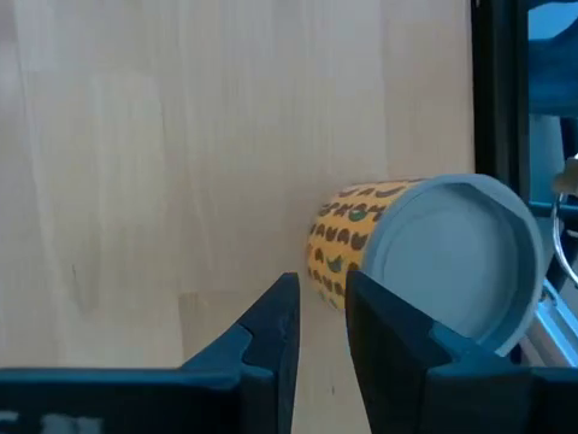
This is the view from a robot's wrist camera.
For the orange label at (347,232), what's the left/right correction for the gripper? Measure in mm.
12mm to the right.
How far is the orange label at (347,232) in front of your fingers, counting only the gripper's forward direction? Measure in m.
0.027m.
